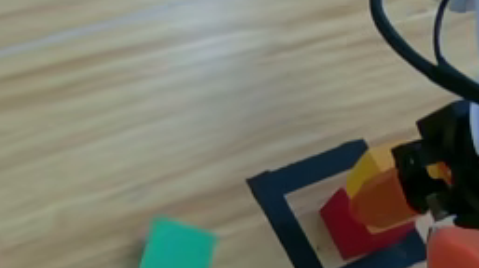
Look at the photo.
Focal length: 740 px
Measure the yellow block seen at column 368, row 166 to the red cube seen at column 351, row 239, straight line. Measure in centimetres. 7.2
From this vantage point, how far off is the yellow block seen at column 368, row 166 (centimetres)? 44.4
